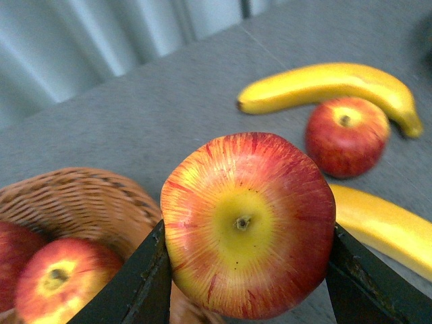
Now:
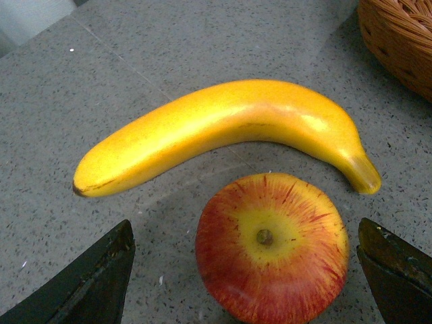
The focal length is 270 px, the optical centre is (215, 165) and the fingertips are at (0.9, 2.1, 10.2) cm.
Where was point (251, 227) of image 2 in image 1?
[339, 114]
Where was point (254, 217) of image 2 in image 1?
[342, 110]
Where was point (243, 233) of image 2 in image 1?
[335, 116]
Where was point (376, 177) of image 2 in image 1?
[419, 125]
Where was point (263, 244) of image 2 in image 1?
[344, 121]
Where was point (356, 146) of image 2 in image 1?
[410, 107]
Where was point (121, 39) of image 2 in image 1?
[268, 40]
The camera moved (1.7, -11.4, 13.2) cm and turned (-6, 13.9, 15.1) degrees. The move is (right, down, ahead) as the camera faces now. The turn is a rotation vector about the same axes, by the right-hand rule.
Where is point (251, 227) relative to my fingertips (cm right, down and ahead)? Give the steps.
In image 1: (339, 114)
Lens distortion: small
Without the rotation = (339, 114) rotated by (6, -13.9, -15.1) degrees = (249, 68)
Parallax in y = 68 - 227 = -159 px
Pixels from centre = 68 - 165 = -97 px
Depth = (focal length * move down - pixels from centre * move ahead) / parallax = (270 * (-11.4) - (-97) * 13.2) / (-159) = (-3078 - (-1280.4)) / (-159) = -1797.6 / (-159) = 11.3 cm
Right of the camera = (x - centre x) * depth / focal length = (251 - 215) * 11.3 / 270 = 1.5 cm
Down from the camera = (y - centre y) * depth / focal length = (227 - 165) * 11.3 / 270 = 2.6 cm
Offset = (right, down, depth) - fingertips = (1.5, 2.6, 11.3) - (0.9, 2.1, 10.2) = (0.6, 0.5, 1.1) cm
Between the fingers? maybe
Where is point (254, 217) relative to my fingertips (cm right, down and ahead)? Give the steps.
In image 1: (342, 110)
Lens distortion: small
Without the rotation = (342, 110) rotated by (6, -13.9, -15.1) degrees = (251, 63)
Parallax in y = 63 - 217 = -154 px
Pixels from centre = 63 - 165 = -102 px
Depth = (focal length * move down - pixels from centre * move ahead) / parallax = (270 * (-11.4) - (-102) * 13.2) / (-154) = (-3078 - (-1346.4)) / (-154) = -1731.6 / (-154) = 11.2 cm
Right of the camera = (x - centre x) * depth / focal length = (254 - 215) * 11.2 / 270 = 1.6 cm
Down from the camera = (y - centre y) * depth / focal length = (217 - 165) * 11.2 / 270 = 2.2 cm
Offset = (right, down, depth) - fingertips = (1.6, 2.2, 11.2) - (0.9, 2.1, 10.2) = (0.7, 0.1, 1.0) cm
Between the fingers? maybe
